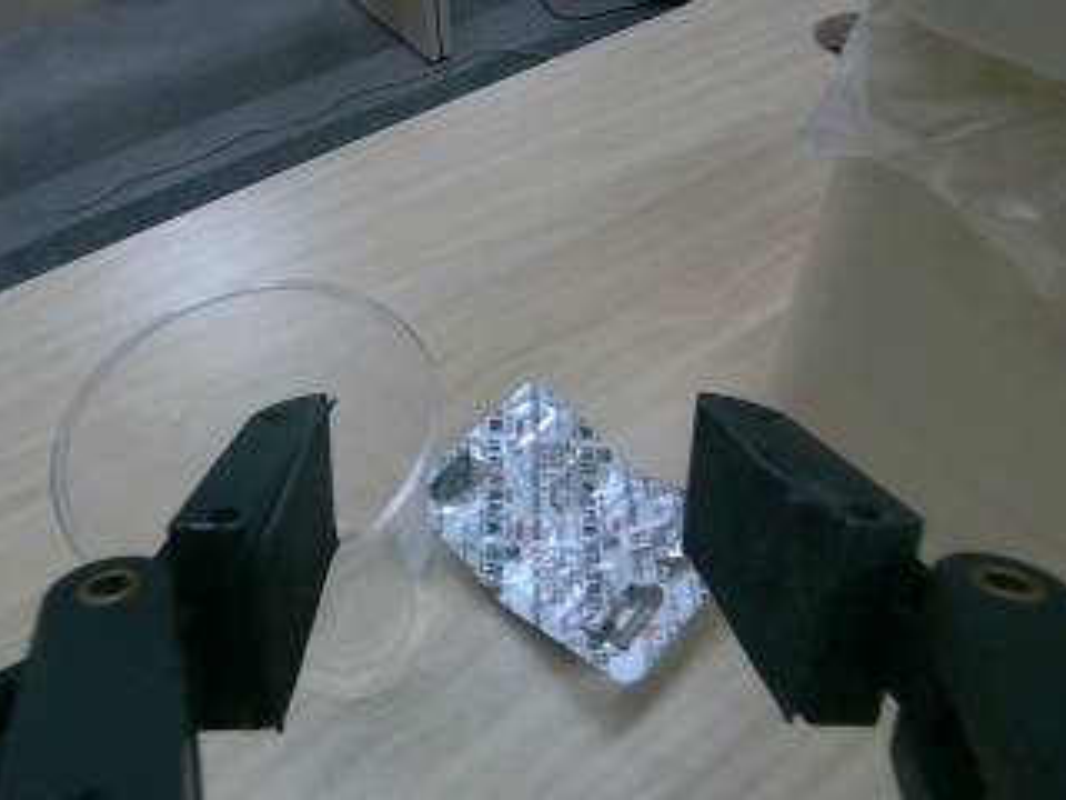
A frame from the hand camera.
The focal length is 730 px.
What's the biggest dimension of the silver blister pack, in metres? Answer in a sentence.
That's around 0.078 m.
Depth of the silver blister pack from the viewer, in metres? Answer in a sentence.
It's roughly 0.204 m from the lens.
